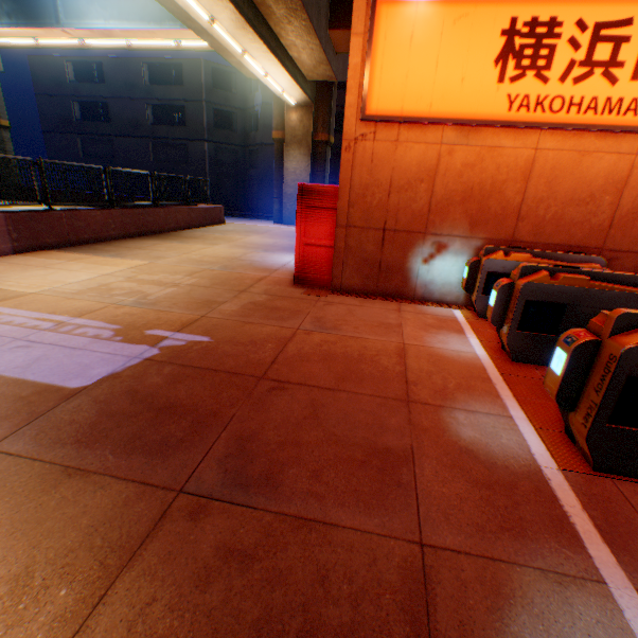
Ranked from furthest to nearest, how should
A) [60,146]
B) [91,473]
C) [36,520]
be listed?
[60,146] → [91,473] → [36,520]

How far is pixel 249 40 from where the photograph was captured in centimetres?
1087

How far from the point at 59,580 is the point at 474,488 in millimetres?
2465

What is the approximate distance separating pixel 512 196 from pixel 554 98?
1.45m

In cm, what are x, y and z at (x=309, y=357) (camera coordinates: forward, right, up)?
(411, -11, -47)

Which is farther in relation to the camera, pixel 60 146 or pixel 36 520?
pixel 60 146

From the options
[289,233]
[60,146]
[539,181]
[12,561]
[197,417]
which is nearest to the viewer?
[12,561]

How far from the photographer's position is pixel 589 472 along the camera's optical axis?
255cm

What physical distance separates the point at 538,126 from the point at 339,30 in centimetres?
1134

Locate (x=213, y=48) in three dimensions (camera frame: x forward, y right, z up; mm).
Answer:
(13357, -4041, 10401)

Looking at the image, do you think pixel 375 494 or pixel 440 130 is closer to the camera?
pixel 375 494

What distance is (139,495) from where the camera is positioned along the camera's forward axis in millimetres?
2133

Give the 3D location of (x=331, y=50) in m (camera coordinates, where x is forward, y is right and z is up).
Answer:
(13.97, 0.51, 10.86)

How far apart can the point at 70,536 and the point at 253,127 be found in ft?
117

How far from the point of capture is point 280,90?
15519 mm

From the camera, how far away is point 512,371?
4.09m

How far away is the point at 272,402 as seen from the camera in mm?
3182

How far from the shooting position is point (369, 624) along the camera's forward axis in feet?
5.06

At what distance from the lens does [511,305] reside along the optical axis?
14.0ft

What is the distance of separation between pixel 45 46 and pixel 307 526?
976 inches

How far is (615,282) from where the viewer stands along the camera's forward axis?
13.2 ft

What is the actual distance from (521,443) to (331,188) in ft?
17.7

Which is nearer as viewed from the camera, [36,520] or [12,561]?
[12,561]
